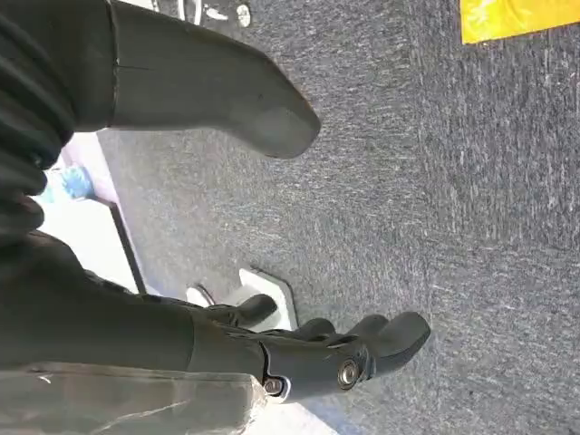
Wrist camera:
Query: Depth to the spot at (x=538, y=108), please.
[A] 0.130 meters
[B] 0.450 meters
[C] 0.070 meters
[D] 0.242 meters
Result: [B]
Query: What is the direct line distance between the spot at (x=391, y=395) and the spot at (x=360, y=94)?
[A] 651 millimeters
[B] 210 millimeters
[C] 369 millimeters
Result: [A]
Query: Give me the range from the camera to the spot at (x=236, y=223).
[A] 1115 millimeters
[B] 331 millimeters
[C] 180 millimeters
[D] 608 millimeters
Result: [A]
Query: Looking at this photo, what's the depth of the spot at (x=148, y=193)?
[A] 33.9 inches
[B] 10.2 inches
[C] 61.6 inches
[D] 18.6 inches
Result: [C]
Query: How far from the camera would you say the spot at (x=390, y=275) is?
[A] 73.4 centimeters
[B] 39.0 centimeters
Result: [A]
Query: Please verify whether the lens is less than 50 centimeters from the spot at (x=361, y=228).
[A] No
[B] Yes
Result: [A]
